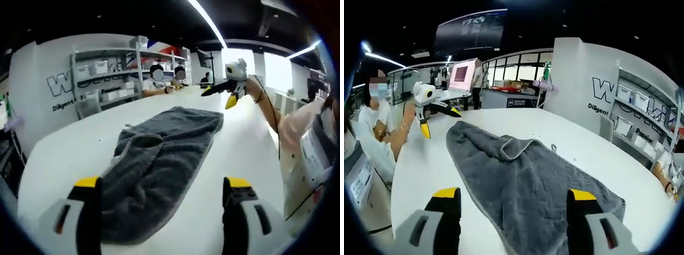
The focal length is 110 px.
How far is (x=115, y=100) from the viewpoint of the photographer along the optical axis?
6.760 feet

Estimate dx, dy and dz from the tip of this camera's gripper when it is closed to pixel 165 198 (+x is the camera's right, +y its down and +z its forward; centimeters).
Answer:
(0.0, 6.9, 3.6)

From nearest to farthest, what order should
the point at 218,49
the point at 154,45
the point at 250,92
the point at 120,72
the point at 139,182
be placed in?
1. the point at 139,182
2. the point at 250,92
3. the point at 120,72
4. the point at 154,45
5. the point at 218,49

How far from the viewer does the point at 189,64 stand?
191.84 inches

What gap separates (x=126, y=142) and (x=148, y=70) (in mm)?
2774

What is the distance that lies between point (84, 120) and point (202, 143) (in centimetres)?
85.2

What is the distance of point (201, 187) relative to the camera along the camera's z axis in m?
0.180

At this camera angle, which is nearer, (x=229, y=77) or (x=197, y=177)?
(x=197, y=177)

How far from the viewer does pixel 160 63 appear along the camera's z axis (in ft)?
9.851

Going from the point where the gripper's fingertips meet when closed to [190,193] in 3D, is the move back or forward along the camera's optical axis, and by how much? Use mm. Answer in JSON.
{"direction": "forward", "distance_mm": 47}

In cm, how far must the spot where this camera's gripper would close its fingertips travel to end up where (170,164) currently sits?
11.6

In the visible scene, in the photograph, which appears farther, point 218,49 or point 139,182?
point 218,49

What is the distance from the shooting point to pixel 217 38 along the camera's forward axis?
11.120ft

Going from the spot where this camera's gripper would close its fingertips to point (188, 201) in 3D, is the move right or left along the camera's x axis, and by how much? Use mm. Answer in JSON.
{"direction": "right", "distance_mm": 40}

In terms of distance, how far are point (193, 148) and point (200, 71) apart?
5.773 metres

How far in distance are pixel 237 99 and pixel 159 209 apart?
1.068 feet

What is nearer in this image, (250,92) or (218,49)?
(250,92)

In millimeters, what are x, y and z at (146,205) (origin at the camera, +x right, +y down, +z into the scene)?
(-34, 127, 147)

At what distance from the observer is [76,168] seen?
230mm

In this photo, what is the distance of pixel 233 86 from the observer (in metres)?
0.323

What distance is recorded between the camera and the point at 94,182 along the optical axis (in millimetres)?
79

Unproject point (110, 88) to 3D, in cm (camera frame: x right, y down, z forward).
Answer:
(-143.5, -98.3, 244.1)

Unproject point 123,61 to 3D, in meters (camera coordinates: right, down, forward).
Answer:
(-1.209, -1.835, 2.542)

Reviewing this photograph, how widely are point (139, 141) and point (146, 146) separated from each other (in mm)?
24

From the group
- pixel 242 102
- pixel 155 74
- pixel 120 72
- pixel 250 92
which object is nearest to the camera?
pixel 250 92

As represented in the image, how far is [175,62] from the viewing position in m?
4.173

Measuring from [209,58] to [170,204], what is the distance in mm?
2325
